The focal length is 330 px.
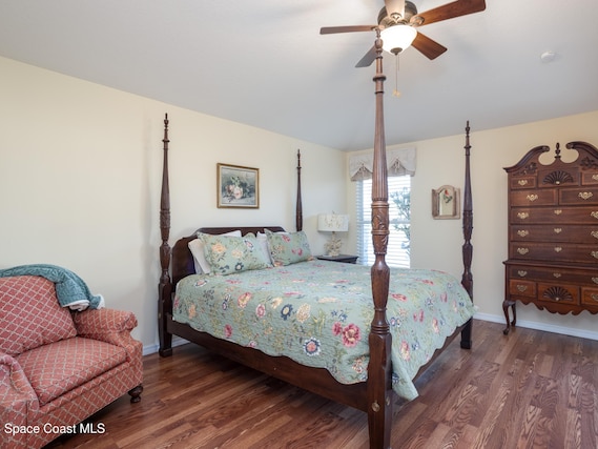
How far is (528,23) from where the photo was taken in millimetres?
2182

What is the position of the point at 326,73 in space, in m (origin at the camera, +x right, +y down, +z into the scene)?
(0.24, -1.31, 2.87)

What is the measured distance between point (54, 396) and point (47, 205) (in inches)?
60.1

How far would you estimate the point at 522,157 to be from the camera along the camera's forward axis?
3768 millimetres

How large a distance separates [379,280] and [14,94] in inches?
115

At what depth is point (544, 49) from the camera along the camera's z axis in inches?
97.0

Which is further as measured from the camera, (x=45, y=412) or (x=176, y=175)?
(x=176, y=175)

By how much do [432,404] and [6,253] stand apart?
3.20 m

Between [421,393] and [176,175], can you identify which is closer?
[421,393]

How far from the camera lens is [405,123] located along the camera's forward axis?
4021mm

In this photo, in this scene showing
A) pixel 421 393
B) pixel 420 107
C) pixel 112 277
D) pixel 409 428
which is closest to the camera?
pixel 409 428

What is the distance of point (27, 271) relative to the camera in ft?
7.15

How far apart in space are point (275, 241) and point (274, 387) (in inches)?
62.7

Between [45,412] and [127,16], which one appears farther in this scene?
[127,16]

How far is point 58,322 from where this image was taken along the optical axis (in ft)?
6.96

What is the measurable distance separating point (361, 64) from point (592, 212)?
9.08 feet

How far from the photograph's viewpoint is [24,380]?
1628mm

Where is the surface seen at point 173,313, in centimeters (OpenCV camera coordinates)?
(-112, 80, 297)

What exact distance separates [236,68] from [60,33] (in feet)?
3.95

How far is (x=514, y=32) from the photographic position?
7.46 feet

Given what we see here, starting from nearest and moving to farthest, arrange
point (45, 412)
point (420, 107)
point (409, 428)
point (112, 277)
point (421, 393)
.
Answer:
point (45, 412) → point (409, 428) → point (421, 393) → point (112, 277) → point (420, 107)

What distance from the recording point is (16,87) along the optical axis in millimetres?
2450

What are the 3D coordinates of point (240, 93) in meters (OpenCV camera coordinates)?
(-0.57, -1.26, 3.18)
